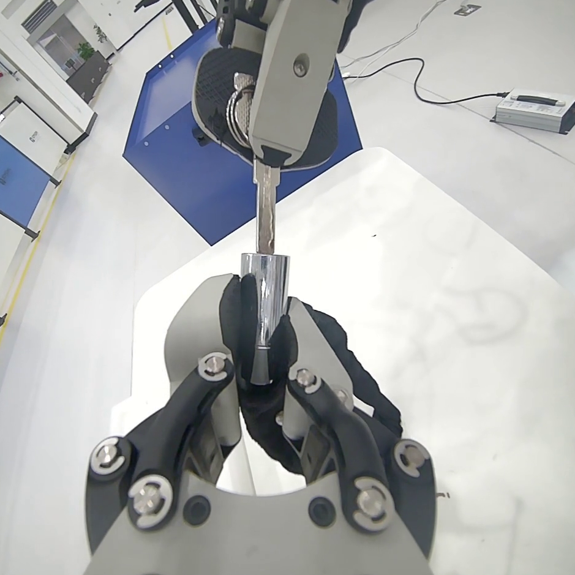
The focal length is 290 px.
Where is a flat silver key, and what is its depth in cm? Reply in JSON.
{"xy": [267, 215], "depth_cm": 11.3}
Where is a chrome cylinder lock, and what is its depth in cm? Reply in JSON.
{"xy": [266, 279], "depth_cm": 11.2}
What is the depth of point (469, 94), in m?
1.296
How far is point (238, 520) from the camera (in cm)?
5.7
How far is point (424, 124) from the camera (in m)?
1.346
